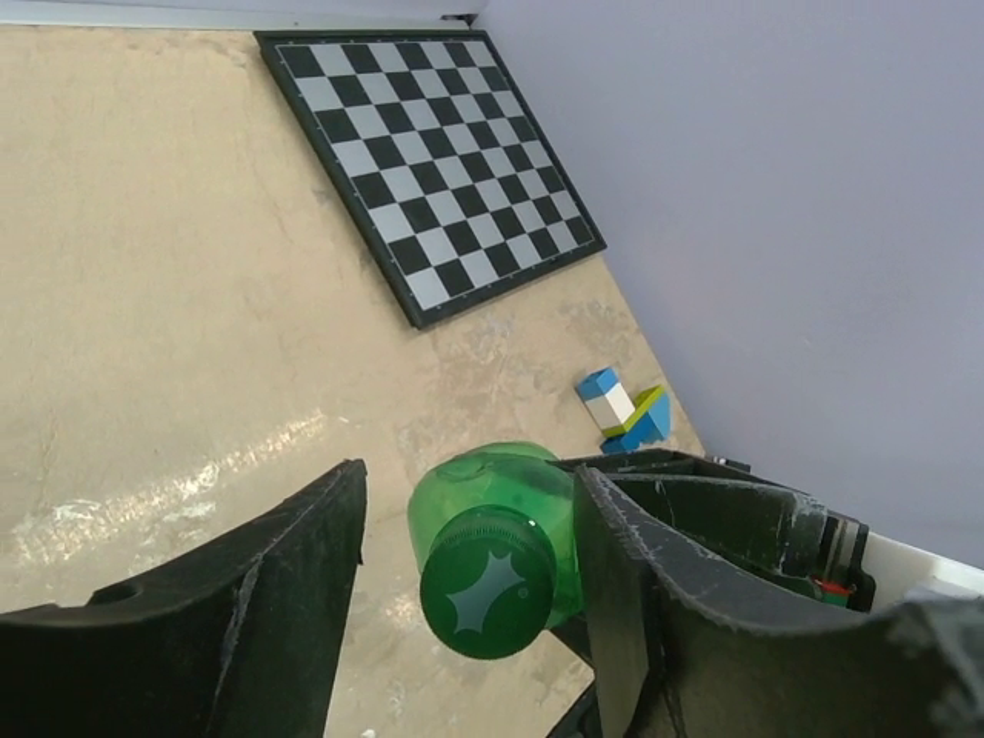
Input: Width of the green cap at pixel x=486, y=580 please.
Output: approx. 2.9 cm
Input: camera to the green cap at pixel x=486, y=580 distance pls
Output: approx. 12.9 cm
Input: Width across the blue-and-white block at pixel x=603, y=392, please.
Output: approx. 4.5 cm
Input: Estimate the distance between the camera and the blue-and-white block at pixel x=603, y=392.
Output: approx. 64.6 cm
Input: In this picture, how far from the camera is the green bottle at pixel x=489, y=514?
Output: approx. 14.0 cm
